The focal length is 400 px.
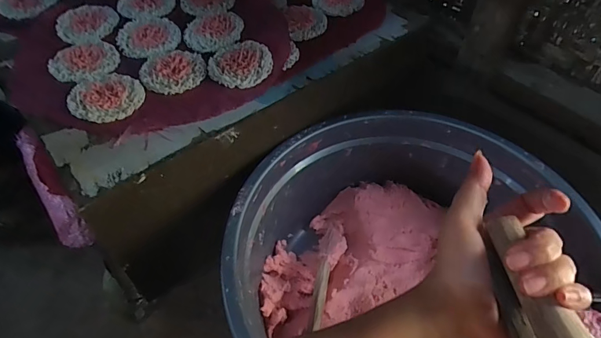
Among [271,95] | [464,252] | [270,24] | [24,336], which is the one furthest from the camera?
[24,336]

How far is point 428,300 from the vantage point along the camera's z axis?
257 mm

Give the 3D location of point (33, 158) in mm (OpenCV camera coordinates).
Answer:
(-474, -19, 703)

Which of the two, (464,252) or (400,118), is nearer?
(464,252)

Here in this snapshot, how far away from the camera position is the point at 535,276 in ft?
0.745

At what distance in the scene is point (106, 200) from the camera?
0.382 meters

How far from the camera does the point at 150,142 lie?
420 millimetres

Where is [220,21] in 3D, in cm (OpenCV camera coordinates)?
(-10.8, -19.9, 53.3)

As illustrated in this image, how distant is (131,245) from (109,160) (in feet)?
0.345

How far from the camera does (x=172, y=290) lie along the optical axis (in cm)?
56.0

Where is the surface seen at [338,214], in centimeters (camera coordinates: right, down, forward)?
(5.9, 7.0, 61.1)

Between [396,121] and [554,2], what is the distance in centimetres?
33.9

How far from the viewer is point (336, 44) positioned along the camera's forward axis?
0.537 m

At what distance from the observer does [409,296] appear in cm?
26.7

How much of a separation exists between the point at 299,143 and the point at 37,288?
117.7cm

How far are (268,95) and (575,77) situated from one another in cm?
52.4

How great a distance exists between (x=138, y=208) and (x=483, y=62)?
53.7 centimetres

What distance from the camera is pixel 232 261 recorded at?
40.7cm

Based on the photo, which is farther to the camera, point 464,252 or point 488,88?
point 488,88

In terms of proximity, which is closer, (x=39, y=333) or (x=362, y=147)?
(x=362, y=147)

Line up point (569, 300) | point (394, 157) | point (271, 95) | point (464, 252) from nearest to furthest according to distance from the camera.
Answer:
1. point (569, 300)
2. point (464, 252)
3. point (271, 95)
4. point (394, 157)

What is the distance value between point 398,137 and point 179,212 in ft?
1.034

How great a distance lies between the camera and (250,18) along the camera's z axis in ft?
1.784
